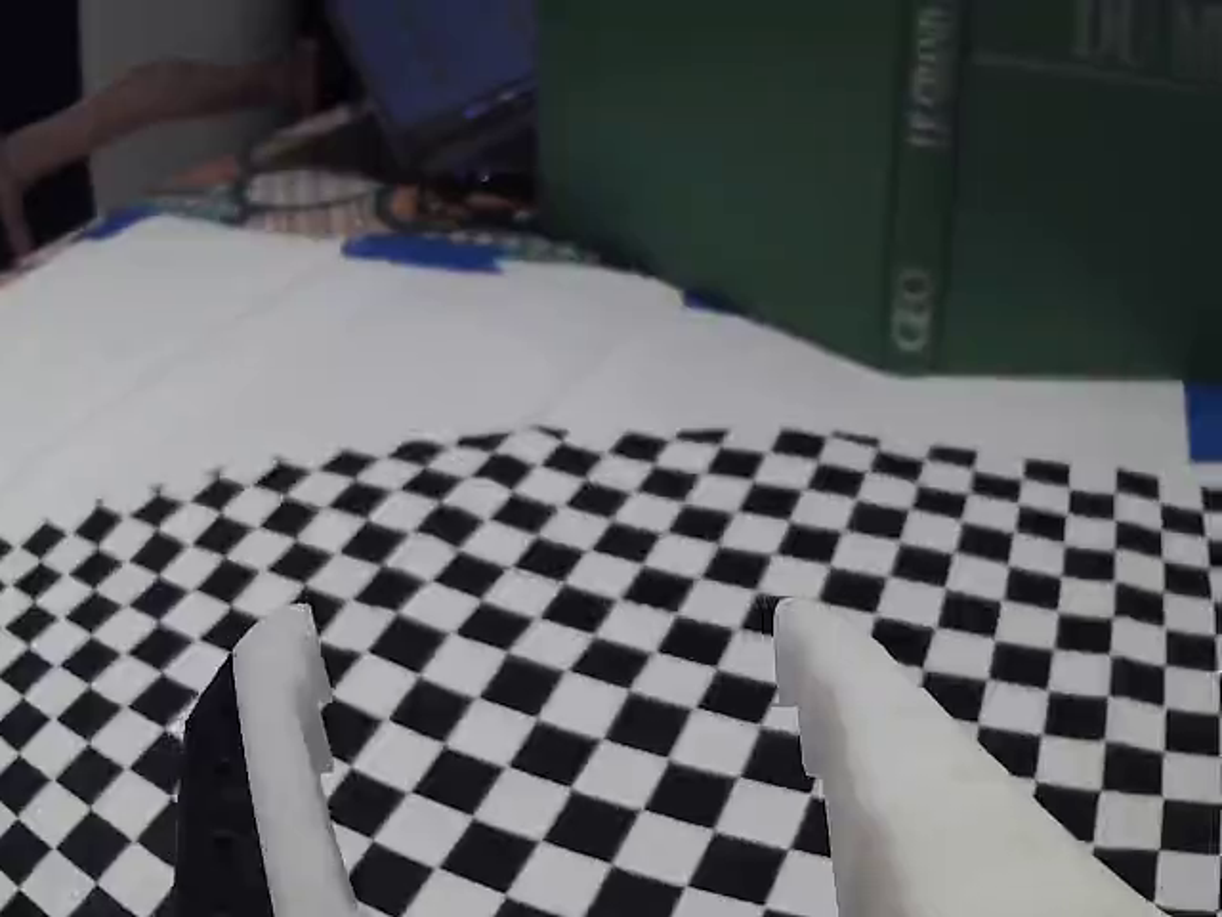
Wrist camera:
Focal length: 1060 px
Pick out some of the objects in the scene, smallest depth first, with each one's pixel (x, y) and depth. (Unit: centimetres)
checkered paper sheet: [548, 654]; 31.0 cm
green book: [902, 186]; 42.8 cm
wooden chair: [167, 90]; 83.1 cm

